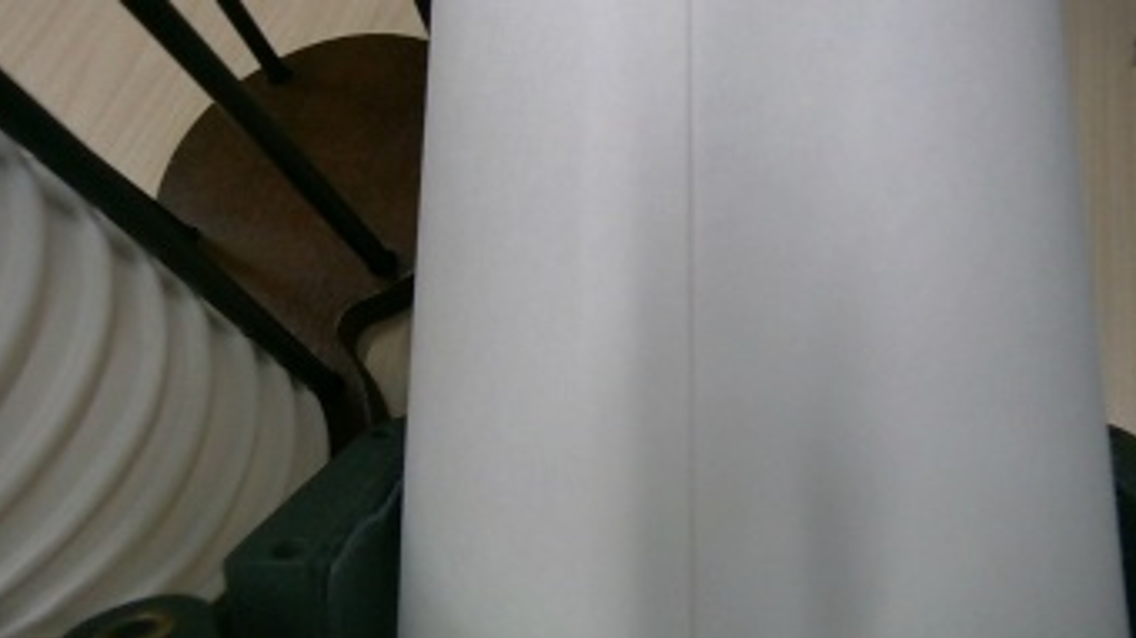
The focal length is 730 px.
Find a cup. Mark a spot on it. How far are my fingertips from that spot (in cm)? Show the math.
Where the fingertips would meet: pixel (731, 442), depth ≈ 11.2 cm
Cup: pixel (760, 402), depth ≈ 5.4 cm
Ahead = object depth - fingertip depth = 5.4 - 11.2 = -5.8 cm
Right of the fingertips ≈ -0.3 cm
Down from the fingertips ≈ -0.6 cm
Distance = sqrt(ahead^2 + right^2 + down^2) = sqrt((-5.8)^2 + (-0.3)^2 + (-0.6)^2) = 5.8 cm
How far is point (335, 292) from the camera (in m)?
0.193
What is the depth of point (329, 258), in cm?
19.8
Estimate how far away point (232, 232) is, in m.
0.206
